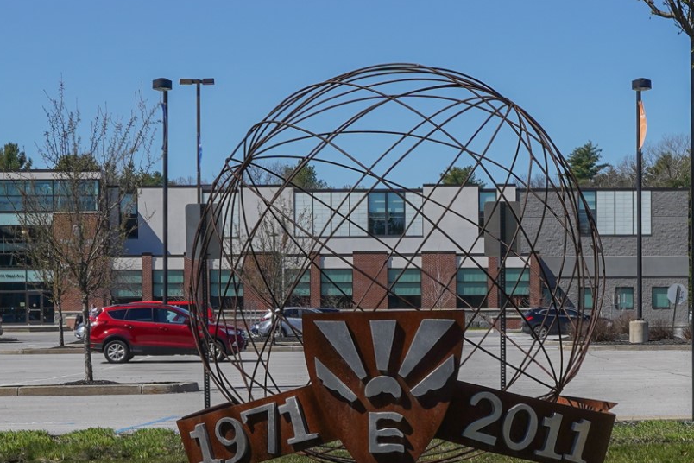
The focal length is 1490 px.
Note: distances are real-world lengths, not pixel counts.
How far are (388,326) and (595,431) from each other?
801 mm

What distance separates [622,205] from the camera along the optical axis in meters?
61.9

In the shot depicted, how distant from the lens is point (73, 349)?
41.9 metres

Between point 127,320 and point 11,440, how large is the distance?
20.6m

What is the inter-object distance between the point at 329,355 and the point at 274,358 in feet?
82.4

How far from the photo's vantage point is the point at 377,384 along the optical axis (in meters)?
4.95

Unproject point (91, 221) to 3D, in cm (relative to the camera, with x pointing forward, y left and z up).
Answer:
(3216, 549, 20)

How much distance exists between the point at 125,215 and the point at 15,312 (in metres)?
39.3

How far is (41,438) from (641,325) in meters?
31.7

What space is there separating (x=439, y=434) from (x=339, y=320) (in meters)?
0.53

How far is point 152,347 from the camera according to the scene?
33881mm

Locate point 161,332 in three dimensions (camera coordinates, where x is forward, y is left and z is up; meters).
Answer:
(33.74, 4.19, -2.30)

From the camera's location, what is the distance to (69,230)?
3167cm

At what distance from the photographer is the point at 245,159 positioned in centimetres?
514

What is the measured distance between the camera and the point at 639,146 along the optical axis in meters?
34.5

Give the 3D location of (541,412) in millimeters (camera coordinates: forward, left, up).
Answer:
(5017, -660, -613)

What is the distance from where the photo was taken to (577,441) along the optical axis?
504 cm

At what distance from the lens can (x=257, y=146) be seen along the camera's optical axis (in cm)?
523
